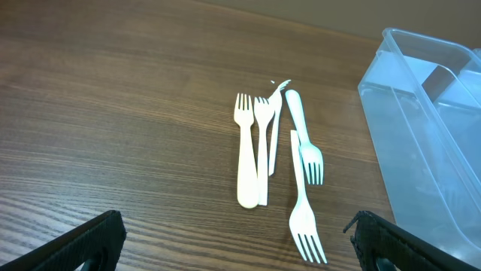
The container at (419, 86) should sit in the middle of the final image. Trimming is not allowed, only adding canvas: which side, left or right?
Right
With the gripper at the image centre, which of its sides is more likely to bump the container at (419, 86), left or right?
Right
